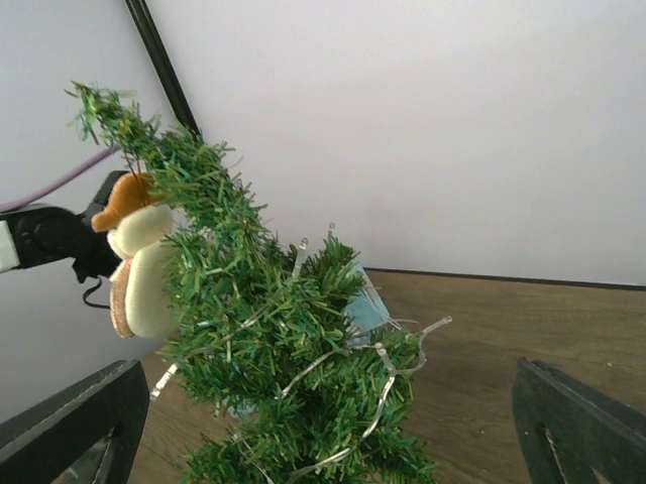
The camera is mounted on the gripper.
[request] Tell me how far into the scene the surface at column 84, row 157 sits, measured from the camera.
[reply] That's 79 centimeters.
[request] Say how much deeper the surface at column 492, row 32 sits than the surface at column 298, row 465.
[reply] It's 31 centimeters deeper.
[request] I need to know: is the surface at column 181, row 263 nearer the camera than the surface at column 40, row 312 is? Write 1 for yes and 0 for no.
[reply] 1
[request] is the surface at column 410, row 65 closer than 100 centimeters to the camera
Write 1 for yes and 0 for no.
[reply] 1
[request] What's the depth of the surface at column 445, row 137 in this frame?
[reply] 68 centimeters from the camera.
